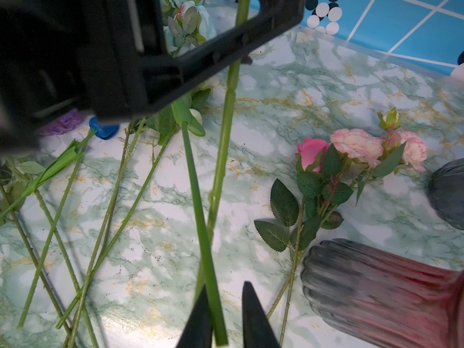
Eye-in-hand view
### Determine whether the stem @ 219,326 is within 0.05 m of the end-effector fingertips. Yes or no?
Yes

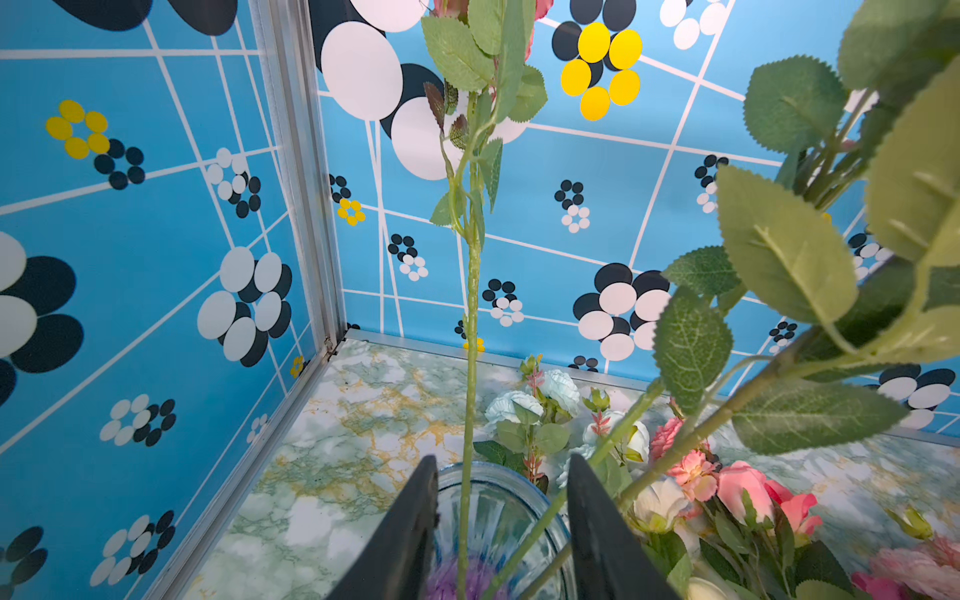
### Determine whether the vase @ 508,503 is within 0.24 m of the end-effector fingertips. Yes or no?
Yes

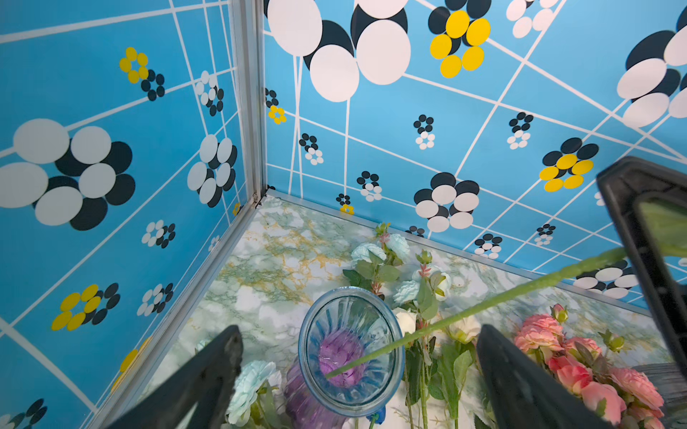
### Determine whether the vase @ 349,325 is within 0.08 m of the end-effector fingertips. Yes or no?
No

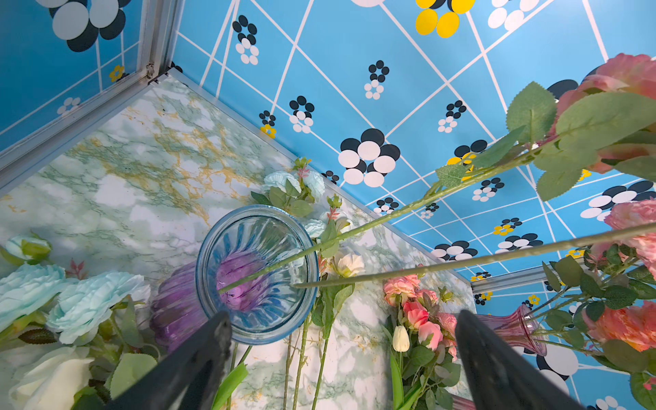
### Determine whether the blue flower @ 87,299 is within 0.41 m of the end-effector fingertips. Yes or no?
Yes

